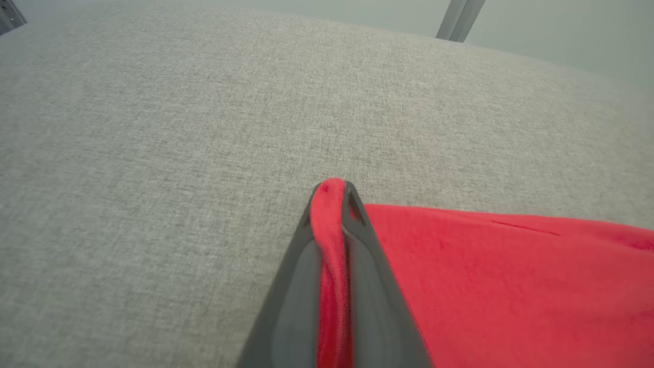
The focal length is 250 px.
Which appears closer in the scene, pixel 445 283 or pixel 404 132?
pixel 445 283

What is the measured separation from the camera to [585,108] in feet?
0.585

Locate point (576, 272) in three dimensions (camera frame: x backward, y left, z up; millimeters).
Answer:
(-94, -99, -39)

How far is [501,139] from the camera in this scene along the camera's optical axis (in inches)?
5.61

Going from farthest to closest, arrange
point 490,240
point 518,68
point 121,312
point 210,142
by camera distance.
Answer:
point 518,68, point 210,142, point 490,240, point 121,312

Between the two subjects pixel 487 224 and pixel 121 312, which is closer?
pixel 121 312

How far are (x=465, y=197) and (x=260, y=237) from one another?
93mm

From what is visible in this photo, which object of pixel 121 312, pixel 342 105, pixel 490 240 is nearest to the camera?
pixel 121 312

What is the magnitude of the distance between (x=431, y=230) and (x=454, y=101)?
102mm

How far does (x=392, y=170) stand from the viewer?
0.396 ft

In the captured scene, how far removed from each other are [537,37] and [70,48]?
76.3 cm

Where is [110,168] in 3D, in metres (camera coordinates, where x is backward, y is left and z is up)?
(-0.107, 0.097, 0.002)

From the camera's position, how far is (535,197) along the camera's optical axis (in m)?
0.119

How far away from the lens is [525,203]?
0.382 feet

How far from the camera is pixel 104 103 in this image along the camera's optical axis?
0.132 meters

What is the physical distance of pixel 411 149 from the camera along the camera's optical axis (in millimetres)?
130

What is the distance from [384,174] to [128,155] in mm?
120

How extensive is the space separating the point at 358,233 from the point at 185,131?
0.334ft

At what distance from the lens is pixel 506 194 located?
11.8 cm

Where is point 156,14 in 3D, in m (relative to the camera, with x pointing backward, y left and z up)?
(-0.208, 0.149, 0.140)

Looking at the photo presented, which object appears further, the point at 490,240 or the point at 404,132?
the point at 404,132

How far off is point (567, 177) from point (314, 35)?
0.196 meters

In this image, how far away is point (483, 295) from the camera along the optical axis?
0.087 meters
